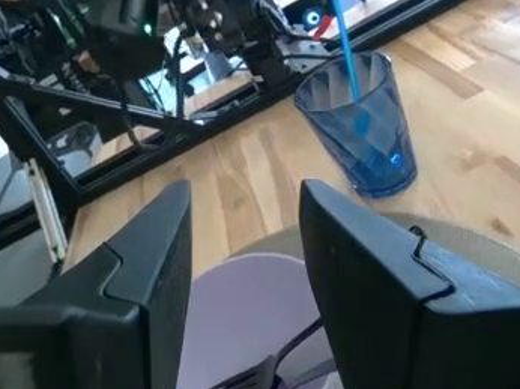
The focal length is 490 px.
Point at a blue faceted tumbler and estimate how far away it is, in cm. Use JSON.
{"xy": [359, 126], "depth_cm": 40.6}
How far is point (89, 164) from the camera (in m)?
0.82
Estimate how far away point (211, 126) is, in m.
0.72
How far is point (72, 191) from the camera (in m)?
0.74
